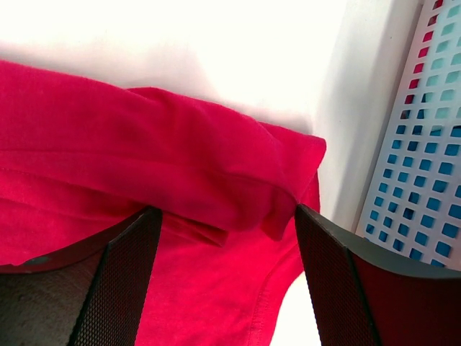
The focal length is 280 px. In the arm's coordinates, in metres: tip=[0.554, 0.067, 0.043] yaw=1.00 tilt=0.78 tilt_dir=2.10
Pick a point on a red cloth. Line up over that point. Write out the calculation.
Red cloth: at (94, 151)
Spot straight below the gripper: (226, 206)
Gap right in the picture ≈ -0.061 m
Gap up in the picture ≈ 0.032 m
Picture right, in the arm's axes = (cos(yaw), sin(yaw)) = (cos(1.00), sin(1.00)) = (0.540, 0.841)
Picture up, in the arm's axes = (-sin(yaw), cos(yaw)) = (-0.841, 0.540)
Move = gap right × picture right + gap up × picture up = -0.061 × (0.540, 0.841) + 0.032 × (-0.841, 0.540) = (-0.060, -0.034) m
Goal = tip + move = (0.554, 0.067) + (-0.060, -0.034) = (0.494, 0.033) m
Distance to move = √((-0.060)² + (-0.034)²) = 0.069 m
Lined up to begin with (within 0.02 m)? 0.069 ≥ 0.02, so no
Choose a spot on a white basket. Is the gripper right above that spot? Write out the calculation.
White basket: at (410, 216)
Spot straight below the gripper: (226, 206)
Gap right in the picture ≈ 0.108 m
Gap up in the picture ≈ -0.011 m
Picture right, in the arm's axes = (cos(yaw), sin(yaw)) = (cos(1.00), sin(1.00)) = (0.540, 0.841)
Picture up, in the arm's axes = (-sin(yaw), cos(yaw)) = (-0.841, 0.540)
Move = gap right × picture right + gap up × picture up = 0.108 × (0.540, 0.841) + (-0.011) × (-0.841, 0.540) = (0.068, 0.085) m
Goal = tip + move = (0.554, 0.067) + (0.068, 0.085) = (0.622, 0.152) m
Distance to move = √(0.068² + 0.085²) = 0.109 m
Lined up (within 0.02 m)? 0.109 ≥ 0.02, so no
